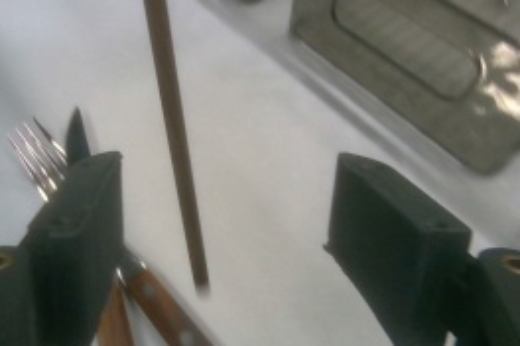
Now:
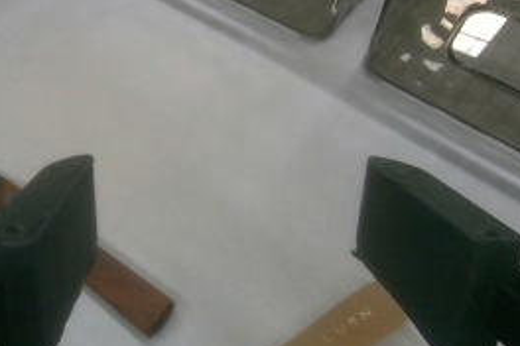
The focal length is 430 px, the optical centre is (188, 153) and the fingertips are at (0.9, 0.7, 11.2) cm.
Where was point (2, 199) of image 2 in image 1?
[142, 291]
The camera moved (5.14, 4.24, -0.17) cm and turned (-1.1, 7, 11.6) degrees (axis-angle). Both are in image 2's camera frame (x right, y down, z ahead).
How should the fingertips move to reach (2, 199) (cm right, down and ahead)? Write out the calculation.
In image 1: (142, 291)
Lens distortion: small
Without the rotation = (142, 291) rotated by (1.1, -7, -11.6) degrees = (117, 296)
Disparity in x = 117 - 2 = 115 px
Pixels from centre = 117 - 188 = -71 px
Depth = (focal length * move right - pixels from centre * move ahead) / disparity = (430 * 5.14 - (-71) * (-0.17)) / 115 = (2210.2 - 12.07) / 115 = 2198.13 / 115 = 19.1 cm
Right of the camera = (x - centre x) * depth / focal length = (2 - 188) * 19.1 / 430 = -8.3 cm
Down from the camera = (y - centre y) * depth / focal length = (199 - 153) * 19.1 / 430 = 2.0 cm
From the fingertips = (right, down, depth) - fingertips = (-8.3, 2.0, 19.1) - (0.9, 0.7, 11.2) = (-9.2, 1.3, 7.9) cm
Between the fingers? no
